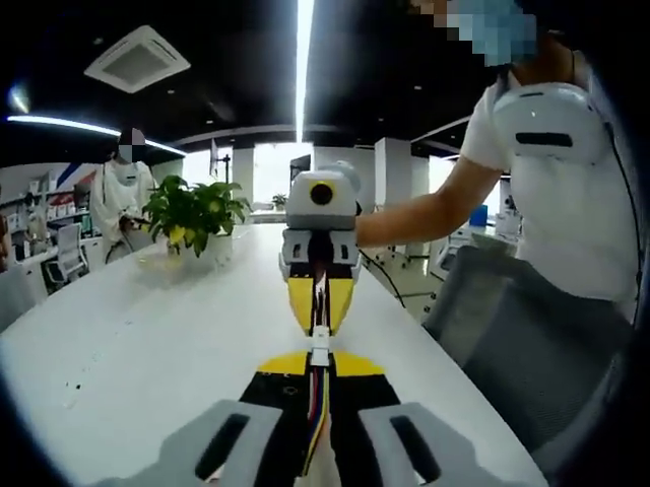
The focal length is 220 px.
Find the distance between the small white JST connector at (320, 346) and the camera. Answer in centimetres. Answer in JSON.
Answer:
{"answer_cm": 12.3}
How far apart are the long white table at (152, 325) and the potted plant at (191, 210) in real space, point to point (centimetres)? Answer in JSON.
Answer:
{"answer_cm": 36.1}
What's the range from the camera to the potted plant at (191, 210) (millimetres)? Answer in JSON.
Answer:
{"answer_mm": 548}
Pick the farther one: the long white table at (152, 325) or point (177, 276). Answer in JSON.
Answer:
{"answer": "point (177, 276)"}
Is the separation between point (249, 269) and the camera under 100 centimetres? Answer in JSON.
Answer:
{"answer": true}
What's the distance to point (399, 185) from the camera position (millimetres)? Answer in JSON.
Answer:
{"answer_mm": 4767}
